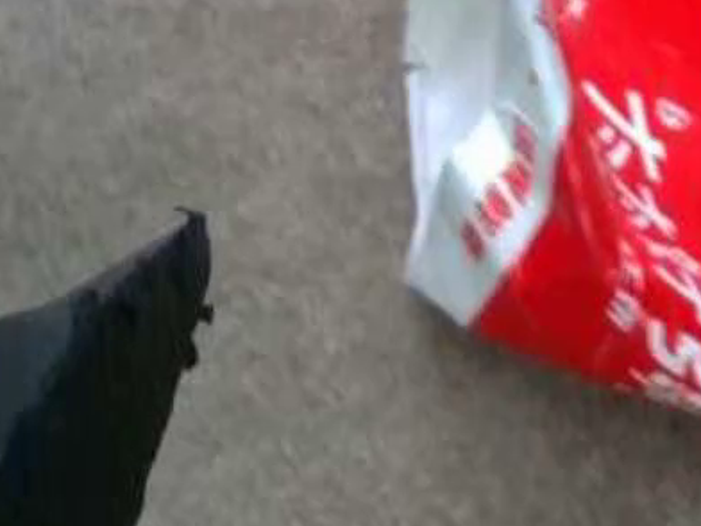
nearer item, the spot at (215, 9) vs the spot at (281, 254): the spot at (281, 254)
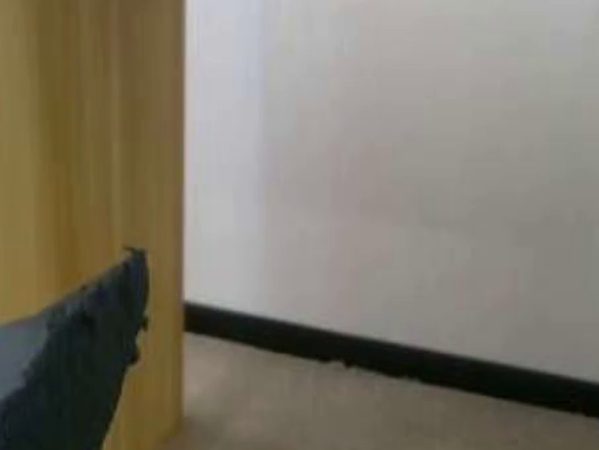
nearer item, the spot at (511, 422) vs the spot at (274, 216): the spot at (511, 422)
